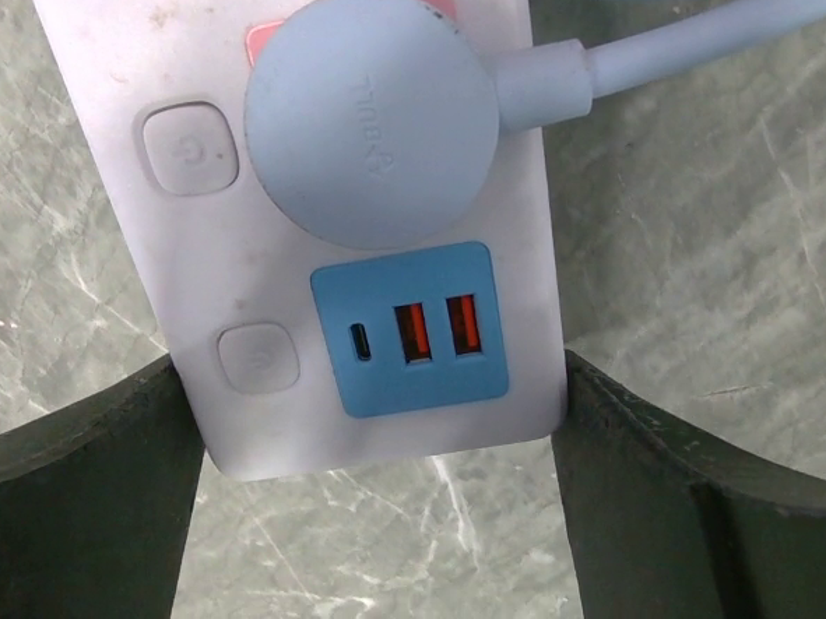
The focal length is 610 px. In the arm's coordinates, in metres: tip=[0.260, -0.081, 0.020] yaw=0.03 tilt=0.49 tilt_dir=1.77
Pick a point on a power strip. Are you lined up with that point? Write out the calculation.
Power strip: pixel (365, 354)
Spot straight below the gripper: (386, 358)
Offset right in the picture ~ 0.001 m
Offset up in the picture ~ 0.019 m
Picture right, in the arm's axes = (cos(yaw), sin(yaw)) = (cos(0.03), sin(0.03)) = (1.000, 0.030)
Picture up, in the arm's axes = (-sin(yaw), cos(yaw)) = (-0.030, 1.000)
Move = offset right * picture right + offset up * picture up = 0.001 * (1.000, 0.030) + 0.019 * (-0.030, 1.000) = (0.000, 0.019) m
Target = tip + move = (0.260, -0.081) + (0.000, 0.019) = (0.260, -0.062) m
Distance to move = sqrt(0.000**2 + 0.019**2) = 0.019 m
Lined up (within 0.02 m)? 0.019 < 0.02, so yes
